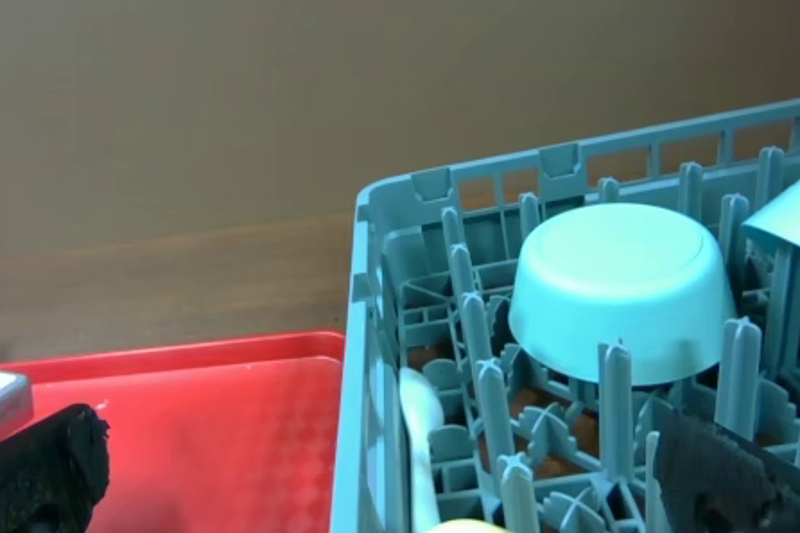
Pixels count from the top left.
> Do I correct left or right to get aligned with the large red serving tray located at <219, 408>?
Should be left.
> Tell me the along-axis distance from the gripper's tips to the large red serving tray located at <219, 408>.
233 mm in the pointing direction.
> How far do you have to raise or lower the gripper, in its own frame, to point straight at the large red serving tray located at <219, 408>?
It's 208 mm down.
